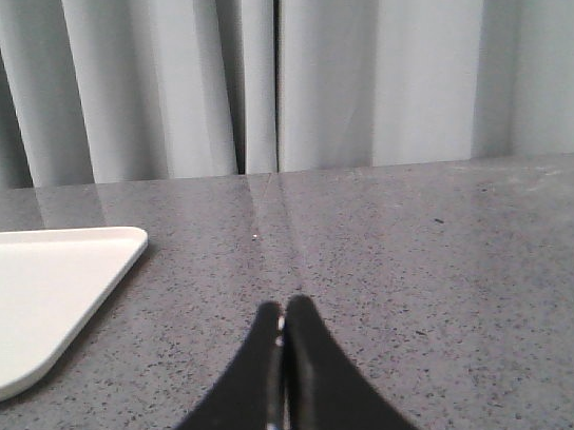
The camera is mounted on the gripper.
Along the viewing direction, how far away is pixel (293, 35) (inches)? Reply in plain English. Pixel (293, 35) sits about 23.1 inches away.
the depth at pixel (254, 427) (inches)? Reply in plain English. Looks like 2.7 inches.
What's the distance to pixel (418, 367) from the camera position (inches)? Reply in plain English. I'd estimate 10.9 inches.
